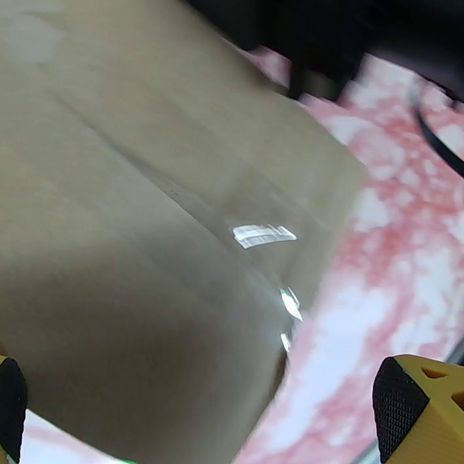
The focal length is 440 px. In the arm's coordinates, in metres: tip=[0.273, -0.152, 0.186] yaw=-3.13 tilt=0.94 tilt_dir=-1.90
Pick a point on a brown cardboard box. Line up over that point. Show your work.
Brown cardboard box: pixel (24, 135)
Going straight down, the gripper lands at: (143, 366)
Error right in the picture ~ -0.037 m
Error up in the picture ~ 0.059 m
Picture right, in the arm's axes = (cos(yaw), sin(yaw)) = (cos(-3.13), sin(-3.13)) = (-1.000, -0.012)
Picture up, in the arm's axes = (-sin(yaw), cos(yaw)) = (0.012, -1.000)
Move = error right * picture right + error up * picture up = -0.037 * (-1.000, -0.012) + 0.059 * (0.012, -1.000) = (0.038, -0.059) m
New position = tip + move = (0.273, -0.152) + (0.038, -0.059) = (0.311, -0.211) m
Distance to move = sqrt(0.038**2 + (-0.059)**2) = 0.070 m
Lined up before the move (within 0.02 m)? 0.070 >= 0.02, so no
